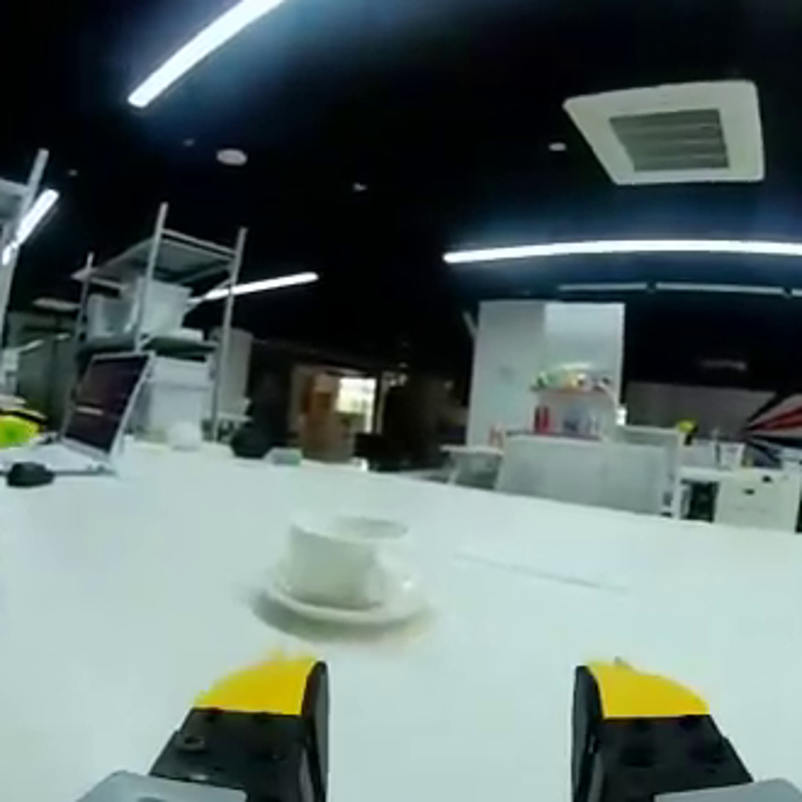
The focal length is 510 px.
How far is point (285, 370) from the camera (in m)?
5.47
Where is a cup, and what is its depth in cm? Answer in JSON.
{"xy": [343, 557], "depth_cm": 38.1}
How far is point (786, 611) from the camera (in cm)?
44.7
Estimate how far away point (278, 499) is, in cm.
89.9
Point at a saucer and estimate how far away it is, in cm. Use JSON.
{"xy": [402, 606], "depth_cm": 41.9}
